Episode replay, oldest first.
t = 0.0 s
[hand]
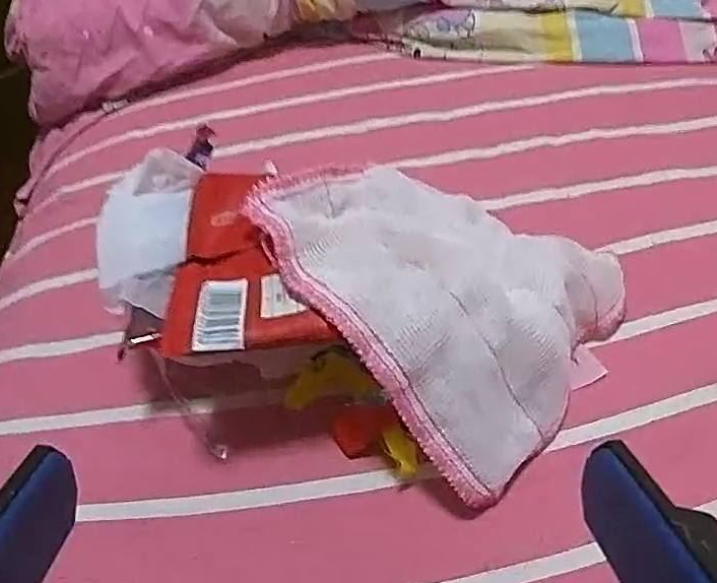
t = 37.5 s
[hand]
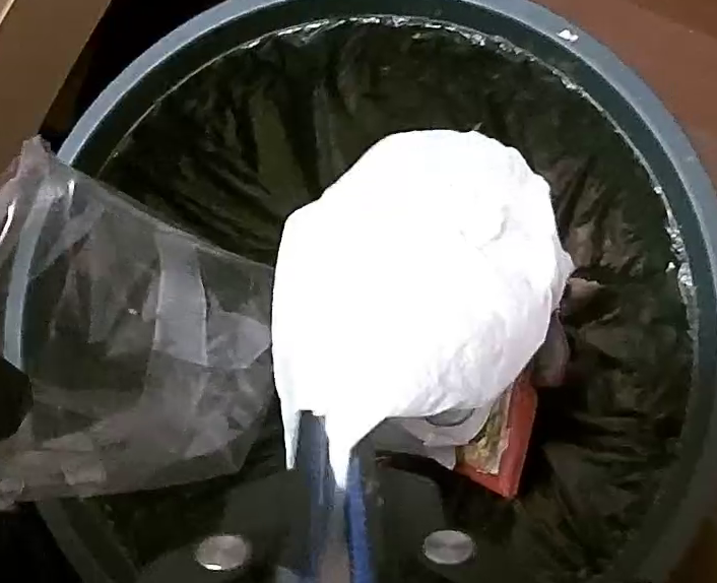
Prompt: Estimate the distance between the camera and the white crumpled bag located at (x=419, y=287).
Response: The camera is 12 centimetres from the white crumpled bag located at (x=419, y=287).

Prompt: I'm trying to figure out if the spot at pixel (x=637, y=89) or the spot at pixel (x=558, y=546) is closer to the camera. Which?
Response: The spot at pixel (x=637, y=89) is closer.

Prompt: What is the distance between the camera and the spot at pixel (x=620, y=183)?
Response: 22 centimetres.

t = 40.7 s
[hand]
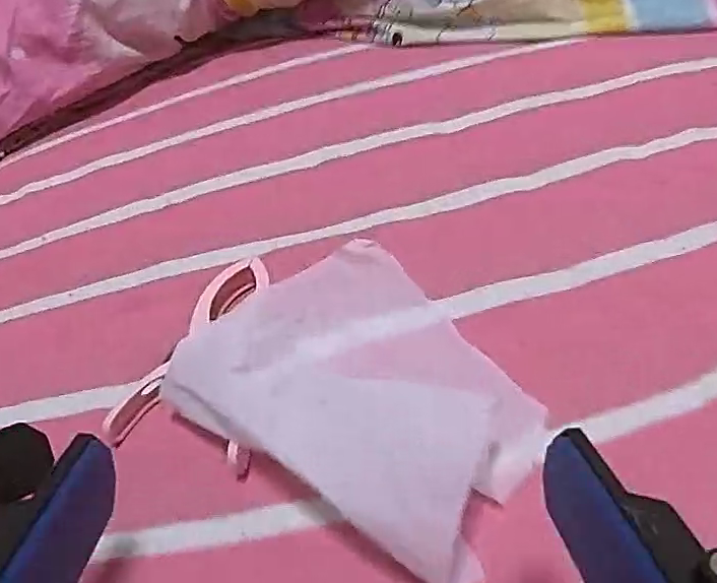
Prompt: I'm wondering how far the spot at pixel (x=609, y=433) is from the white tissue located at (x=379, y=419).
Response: Around 8 centimetres, point to point.

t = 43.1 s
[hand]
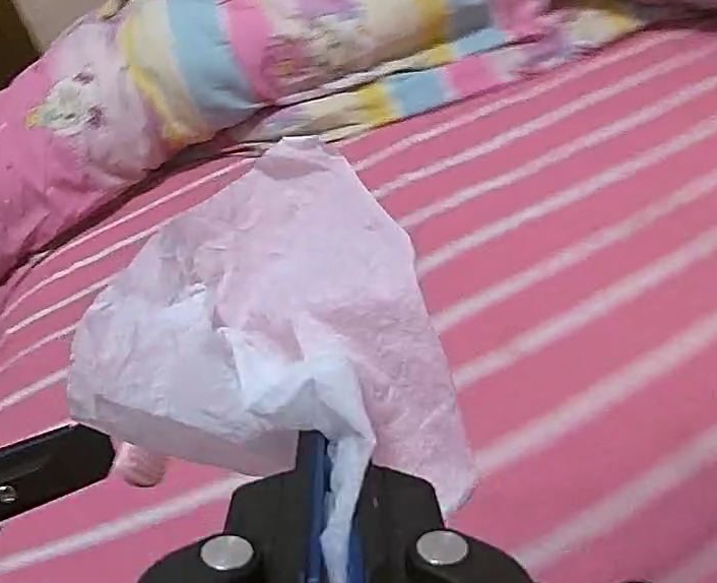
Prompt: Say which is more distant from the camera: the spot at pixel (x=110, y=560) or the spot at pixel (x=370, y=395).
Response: I'd go with the spot at pixel (x=110, y=560).

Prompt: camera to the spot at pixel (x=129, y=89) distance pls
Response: About 74 centimetres from the camera.

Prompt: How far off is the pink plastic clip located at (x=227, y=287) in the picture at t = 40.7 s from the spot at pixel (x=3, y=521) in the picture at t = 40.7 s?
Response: 18 centimetres or so.

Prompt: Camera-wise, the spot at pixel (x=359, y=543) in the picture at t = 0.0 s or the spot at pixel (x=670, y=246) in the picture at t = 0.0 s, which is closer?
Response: The spot at pixel (x=359, y=543) in the picture at t = 0.0 s, I think.

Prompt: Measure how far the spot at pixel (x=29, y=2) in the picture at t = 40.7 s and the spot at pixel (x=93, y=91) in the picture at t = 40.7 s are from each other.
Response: Best guess: 9 centimetres.

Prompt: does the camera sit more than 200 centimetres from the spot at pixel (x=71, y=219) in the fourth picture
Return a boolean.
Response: False

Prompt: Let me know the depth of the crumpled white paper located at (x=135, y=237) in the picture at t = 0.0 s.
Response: The camera is 34 centimetres from the crumpled white paper located at (x=135, y=237) in the picture at t = 0.0 s.

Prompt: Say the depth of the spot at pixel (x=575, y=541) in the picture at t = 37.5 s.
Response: Around 23 centimetres.

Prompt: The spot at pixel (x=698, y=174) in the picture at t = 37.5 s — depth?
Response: Looks like 18 centimetres.

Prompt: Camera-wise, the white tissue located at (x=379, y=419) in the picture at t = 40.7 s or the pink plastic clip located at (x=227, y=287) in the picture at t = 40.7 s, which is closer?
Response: the white tissue

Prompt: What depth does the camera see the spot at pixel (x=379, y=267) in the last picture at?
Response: The depth is 14 centimetres.

